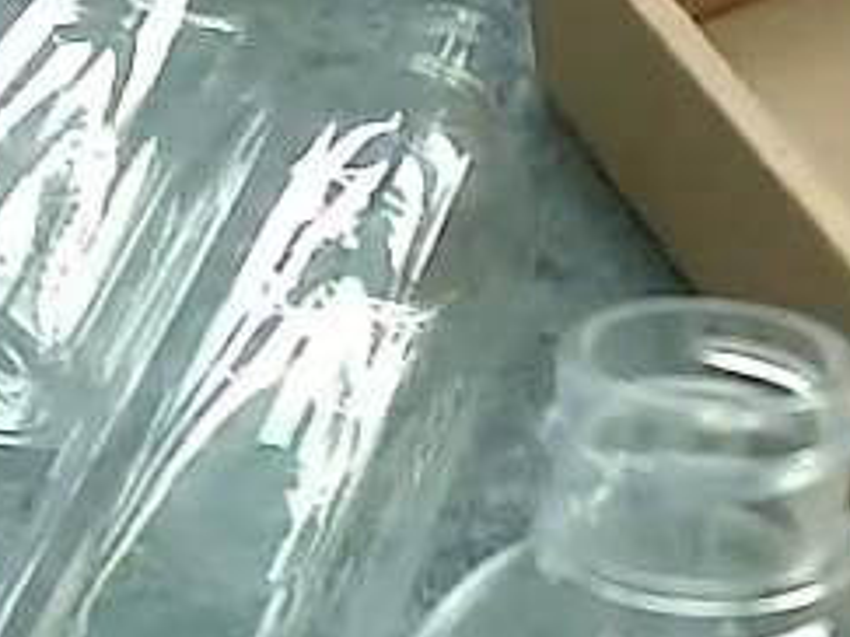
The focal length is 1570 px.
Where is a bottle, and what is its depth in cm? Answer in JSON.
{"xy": [187, 628], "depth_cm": 19.8}
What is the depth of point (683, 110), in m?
0.202
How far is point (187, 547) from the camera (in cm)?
20.3
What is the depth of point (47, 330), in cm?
21.7
